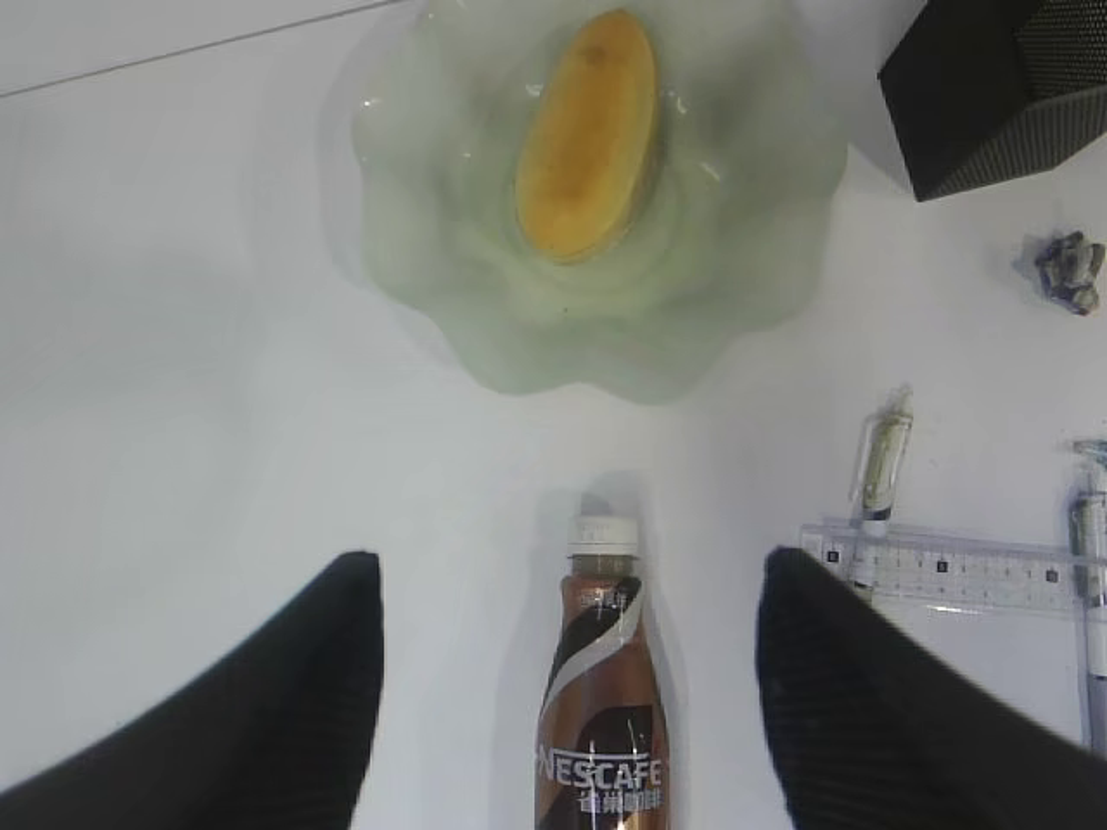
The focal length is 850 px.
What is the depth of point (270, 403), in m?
0.425
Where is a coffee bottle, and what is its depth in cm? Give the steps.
Pixel: (601, 759)
Edge pixels: (550, 673), (654, 673)
Span in the image = 654 − 550 = 104 px
True span ≈ 4.4 cm
Depth = focal length × true span / span in the image = 850 × 4.4 / 104 = 36.0 cm
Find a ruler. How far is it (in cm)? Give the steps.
Pixel: (927, 566)
Edge pixels: (937, 602), (946, 537)
Span in the image = √((946 − 937)² + (602 − 537)²) = 66 px
True span ≈ 3.0 cm
Depth = focal length × true span / span in the image = 850 × 3.0 / 66 = 38.6 cm
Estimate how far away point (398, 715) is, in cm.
40.1
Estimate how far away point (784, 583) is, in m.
0.106
